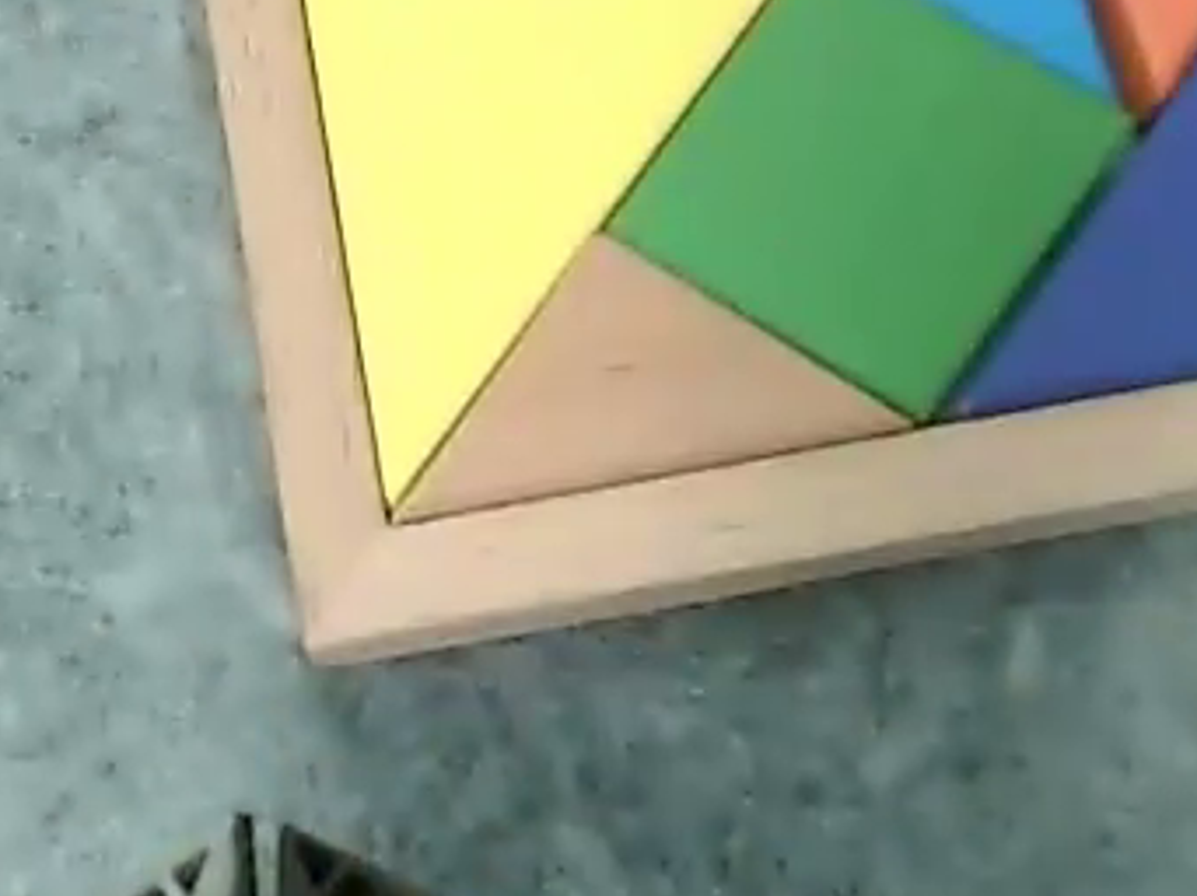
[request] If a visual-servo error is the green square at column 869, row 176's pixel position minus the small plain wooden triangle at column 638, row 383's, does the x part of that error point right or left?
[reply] Right
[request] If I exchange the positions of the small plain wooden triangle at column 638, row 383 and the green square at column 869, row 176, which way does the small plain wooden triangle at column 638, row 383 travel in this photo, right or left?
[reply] Right
